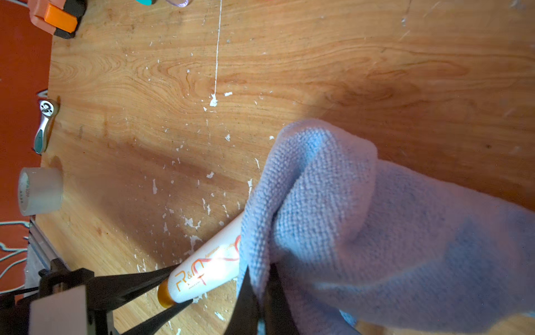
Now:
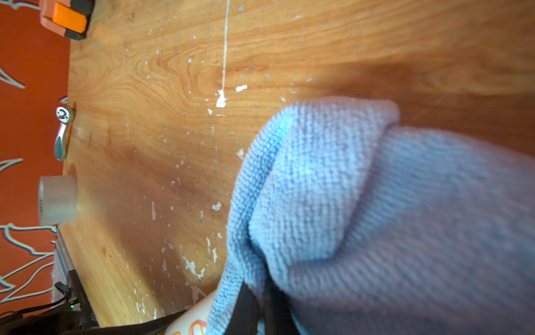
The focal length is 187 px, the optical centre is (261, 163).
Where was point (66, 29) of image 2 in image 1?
[56, 29]
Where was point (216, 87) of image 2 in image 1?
[209, 92]
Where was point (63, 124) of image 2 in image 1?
[46, 117]
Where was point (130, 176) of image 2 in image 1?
[129, 161]
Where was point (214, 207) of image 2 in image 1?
[208, 176]
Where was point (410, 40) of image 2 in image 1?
[319, 75]
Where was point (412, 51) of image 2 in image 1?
[320, 81]
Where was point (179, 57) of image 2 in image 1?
[179, 67]
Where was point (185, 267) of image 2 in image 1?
[184, 223]
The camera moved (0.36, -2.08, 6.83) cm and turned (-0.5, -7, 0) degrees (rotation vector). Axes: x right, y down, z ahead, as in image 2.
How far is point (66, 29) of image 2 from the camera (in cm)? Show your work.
In image 1: (56, 29)
Lens distortion: small, but non-square pixels can throw off triangulation
Depth ≈ 34.4 cm
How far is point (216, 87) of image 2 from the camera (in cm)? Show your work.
In image 1: (209, 92)
Lens distortion: small, but non-square pixels can throw off triangulation
Depth ≈ 14.8 cm
